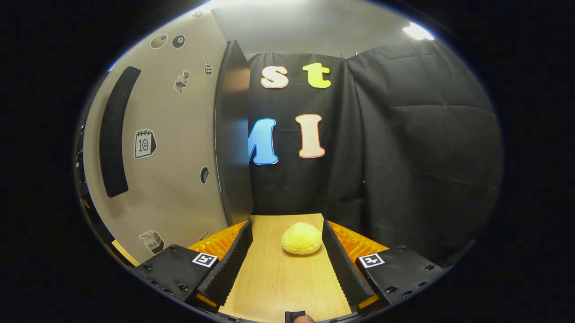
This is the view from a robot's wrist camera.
Judging by eye, the point at (307, 84) is 35 inches from the camera.
Along the camera's viewing axis, the point at (297, 227) is 21 inches out.
The straight-line distance between the point at (341, 61) and the point at (307, 84) is 20 inches.
The distance between the lens and the point at (354, 88) is 34 inches.
The distance from the point at (282, 93) to the point at (228, 209) is 34 inches.
Between the point at (282, 93) and the point at (228, 209), the one that lies farther from the camera is the point at (282, 93).
From the viewpoint of this photo, the point at (341, 61) is 35 inches away.
The estimated depth of the point at (261, 80) from the camera is 33 inches.
